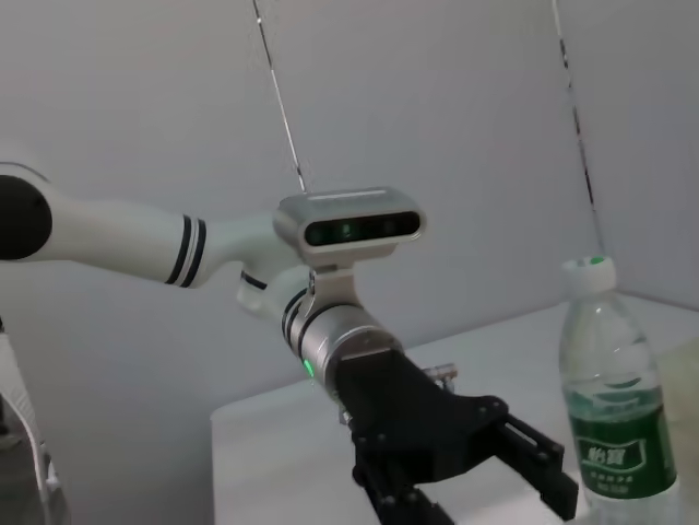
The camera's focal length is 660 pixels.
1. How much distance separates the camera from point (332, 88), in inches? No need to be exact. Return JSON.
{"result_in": 33}
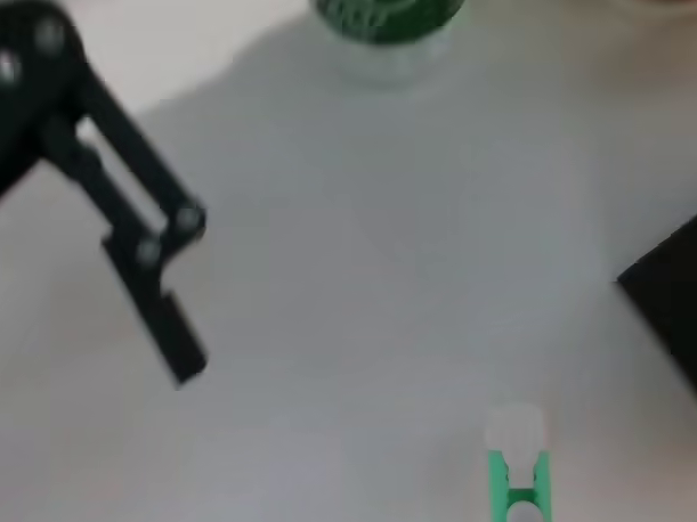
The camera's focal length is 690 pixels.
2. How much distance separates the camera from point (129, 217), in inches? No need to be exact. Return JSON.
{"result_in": 5}
